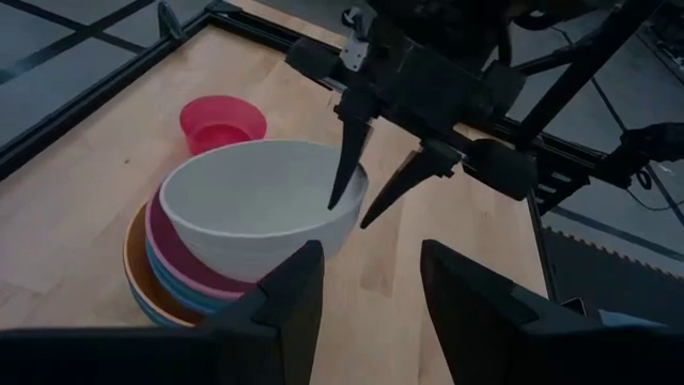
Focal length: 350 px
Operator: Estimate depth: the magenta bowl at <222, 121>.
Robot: Measured from the camera, the magenta bowl at <222, 121> is 53.5 cm away.
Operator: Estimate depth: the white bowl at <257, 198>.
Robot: Measured from the camera, the white bowl at <257, 198> is 31.7 cm away.
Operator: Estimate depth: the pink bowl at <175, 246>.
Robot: Measured from the camera, the pink bowl at <175, 246> is 25.5 cm away.
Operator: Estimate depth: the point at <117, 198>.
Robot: Measured from the camera, the point at <117, 198> is 41.2 cm away.
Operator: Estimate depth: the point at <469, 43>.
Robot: Measured from the camera, the point at <469, 43> is 19.2 cm away.
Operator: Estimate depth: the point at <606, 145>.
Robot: Measured from the camera, the point at <606, 145> is 261.3 cm away.
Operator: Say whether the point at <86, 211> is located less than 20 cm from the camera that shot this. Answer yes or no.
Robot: No
